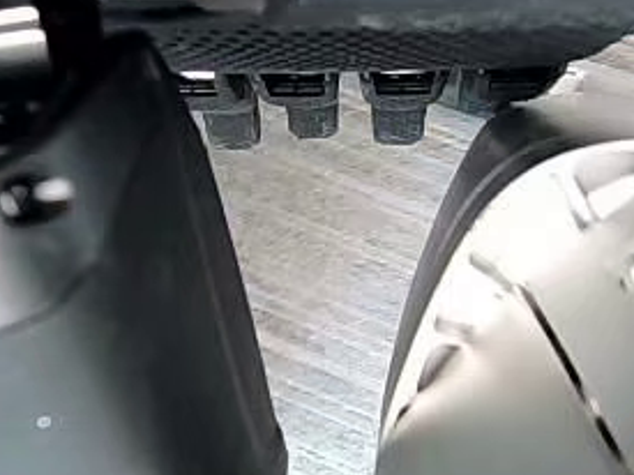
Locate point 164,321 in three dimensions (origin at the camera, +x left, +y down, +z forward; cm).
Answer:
(1.3, 0.7, 5.8)

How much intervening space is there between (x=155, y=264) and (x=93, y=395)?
0.01 meters

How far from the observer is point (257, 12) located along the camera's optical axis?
0.07 meters

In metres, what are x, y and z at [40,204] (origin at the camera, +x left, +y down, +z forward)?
(0.019, -0.002, 0.048)

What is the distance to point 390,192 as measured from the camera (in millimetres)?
618

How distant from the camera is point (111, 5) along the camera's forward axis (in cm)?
6.9

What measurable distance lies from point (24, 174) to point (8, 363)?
0.01 meters

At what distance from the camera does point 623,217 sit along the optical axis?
0.12 metres

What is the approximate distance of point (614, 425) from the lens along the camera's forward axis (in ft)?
0.34

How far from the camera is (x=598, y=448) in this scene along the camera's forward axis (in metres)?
0.10

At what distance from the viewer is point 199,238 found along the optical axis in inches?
2.60

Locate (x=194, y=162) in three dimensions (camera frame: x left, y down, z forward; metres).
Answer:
(0.012, -0.007, 0.070)

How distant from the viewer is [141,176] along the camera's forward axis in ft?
0.19

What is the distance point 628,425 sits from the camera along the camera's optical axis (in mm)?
101
